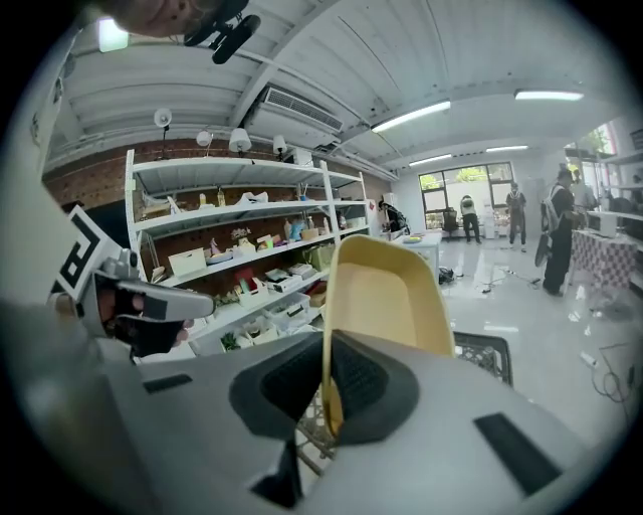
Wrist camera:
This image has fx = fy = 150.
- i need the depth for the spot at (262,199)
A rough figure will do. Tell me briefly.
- I'd say 4 feet.
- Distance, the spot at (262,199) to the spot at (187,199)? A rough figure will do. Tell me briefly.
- I get 3 feet.
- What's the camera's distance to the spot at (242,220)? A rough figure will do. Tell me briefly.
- I'd say 6 feet.
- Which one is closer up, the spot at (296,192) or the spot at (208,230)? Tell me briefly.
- The spot at (208,230) is nearer.
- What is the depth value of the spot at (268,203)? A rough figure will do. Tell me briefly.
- The depth is 4 feet.
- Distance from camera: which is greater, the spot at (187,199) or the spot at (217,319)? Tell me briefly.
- The spot at (187,199) is the more distant one.
